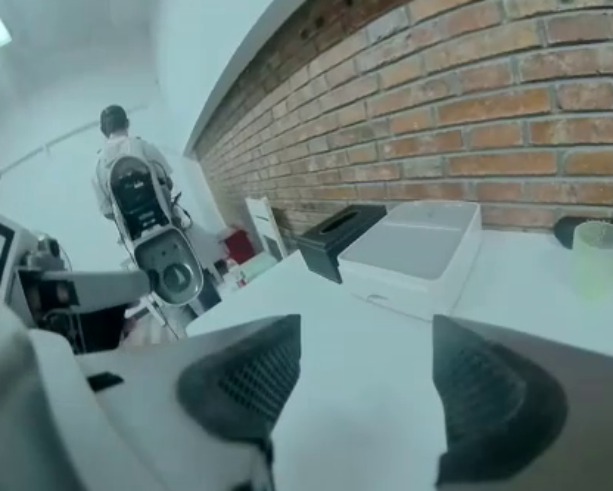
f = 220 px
**Question:** How far away from the viewer does the spot at <276, 273> sit, in cm? Leave out the unit.
**Answer:** 62.9

**Question:** Estimate the true distance between the spot at <196, 224> and the spot at <450, 344>. In cm, please. Leave out the unit.
**Answer:** 289.4

**Question:** What is the distance between the spot at <276, 273> and the spot at <370, 86>, measured point to point, in cm? Leave out the unit.
**Answer:** 55.0

